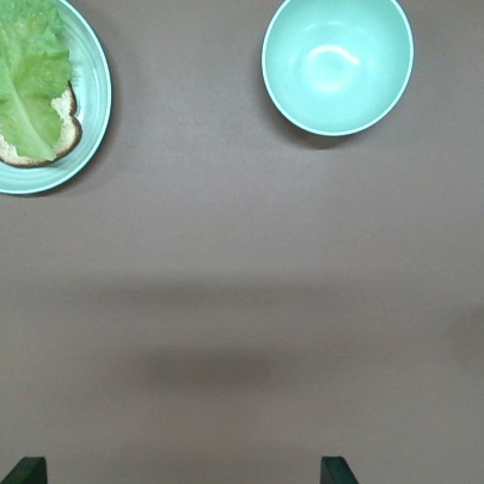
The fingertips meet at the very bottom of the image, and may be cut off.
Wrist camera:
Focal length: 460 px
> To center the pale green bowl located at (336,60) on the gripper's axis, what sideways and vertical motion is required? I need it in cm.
The gripper should go 12.9 cm to the right and 26.2 cm up.
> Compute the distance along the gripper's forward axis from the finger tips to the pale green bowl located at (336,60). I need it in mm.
309 mm or so.
